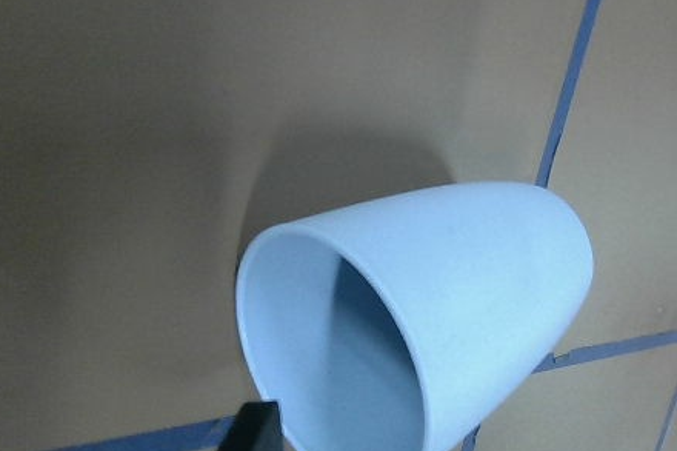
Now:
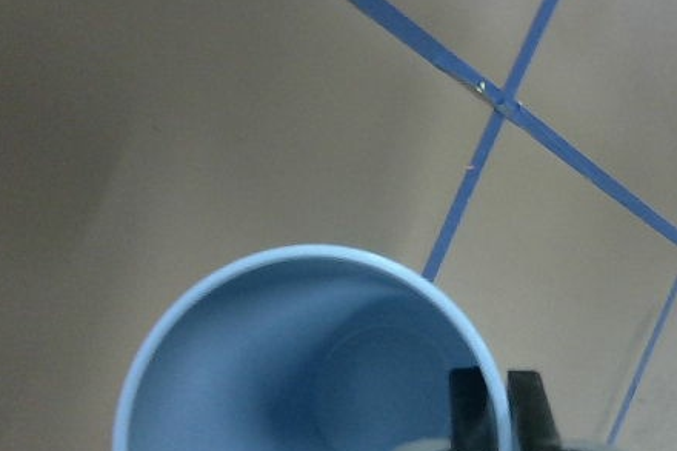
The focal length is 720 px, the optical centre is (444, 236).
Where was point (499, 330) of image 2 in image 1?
[640, 114]
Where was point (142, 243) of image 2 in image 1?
[292, 59]
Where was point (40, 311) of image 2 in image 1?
[202, 157]
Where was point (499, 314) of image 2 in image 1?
[640, 96]
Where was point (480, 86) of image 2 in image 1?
out of view
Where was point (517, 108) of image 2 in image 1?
out of view
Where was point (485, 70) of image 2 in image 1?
out of view
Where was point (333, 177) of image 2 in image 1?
out of view
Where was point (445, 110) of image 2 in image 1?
out of view
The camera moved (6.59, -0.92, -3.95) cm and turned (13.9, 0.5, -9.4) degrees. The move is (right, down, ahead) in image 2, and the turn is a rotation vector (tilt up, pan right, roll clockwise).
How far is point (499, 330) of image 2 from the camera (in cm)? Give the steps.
In image 1: (640, 114)
Lens distortion: small
With the camera's turn undone = (640, 114) rotated by (-13.9, -0.5, 9.4) degrees = (635, 322)
Disparity in x = 635 − 499 = 136 px
Pixels from centre = 635 − 444 = 191 px
Depth = (focal length × move right − pixels from centre × move ahead) ÷ disparity = (720 × 6.59 − 191 × (-3.95)) ÷ 136 = (4744.8 − (-754.45)) ÷ 136 = 5499.25 ÷ 136 = 40.4 cm
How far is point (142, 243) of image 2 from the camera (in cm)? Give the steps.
In image 1: (292, 59)
Lens distortion: small
With the camera's turn undone = (292, 59) rotated by (-13.9, -0.5, 9.4) degrees = (306, 214)
Disparity in x = 306 − 142 = 164 px
Pixels from centre = 306 − 444 = -138 px
Depth = (focal length × move right − pixels from centre × move ahead) ÷ disparity = (720 × 6.59 − (-138) × (-3.95)) ÷ 164 = (4744.8 − 545.1) ÷ 164 = 4199.7 ÷ 164 = 25.6 cm
